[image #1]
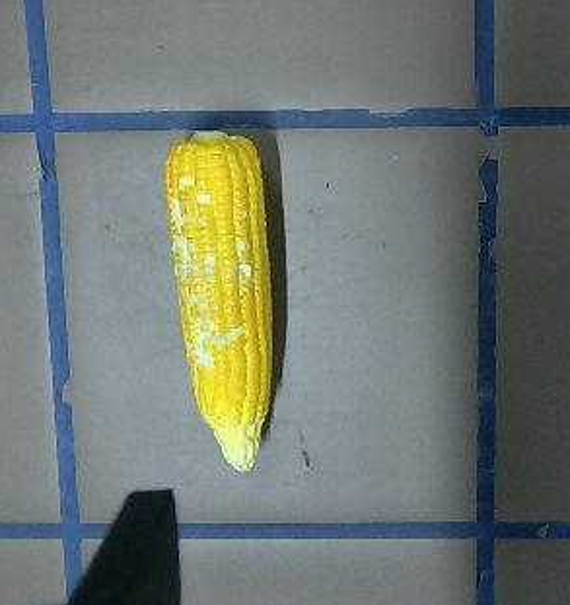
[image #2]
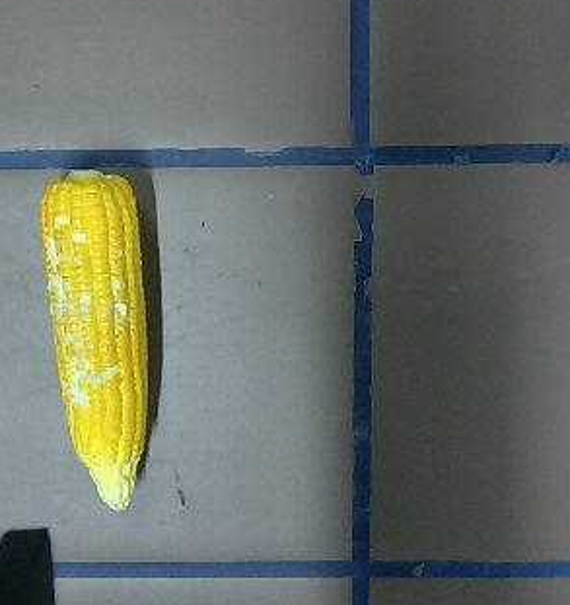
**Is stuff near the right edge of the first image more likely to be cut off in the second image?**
no

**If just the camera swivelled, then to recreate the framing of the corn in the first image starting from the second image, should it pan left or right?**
left

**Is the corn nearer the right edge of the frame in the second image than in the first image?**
no

